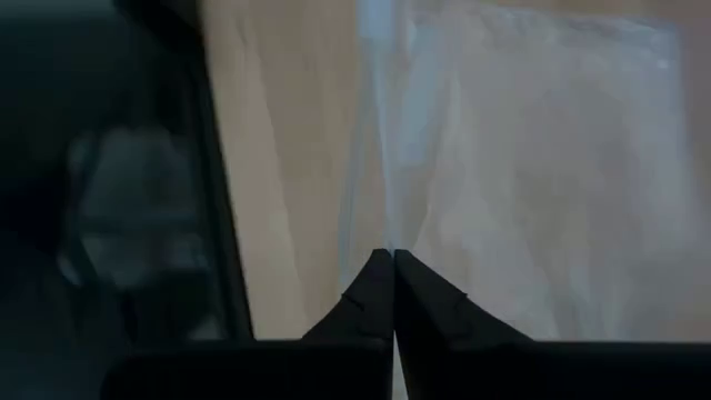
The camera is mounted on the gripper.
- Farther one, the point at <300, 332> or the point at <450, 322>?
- the point at <300, 332>
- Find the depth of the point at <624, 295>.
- around 0.183 metres
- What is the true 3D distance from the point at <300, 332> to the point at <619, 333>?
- around 0.167 metres
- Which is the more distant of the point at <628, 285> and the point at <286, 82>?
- the point at <286, 82>
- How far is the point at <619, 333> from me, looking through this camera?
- around 0.182 metres
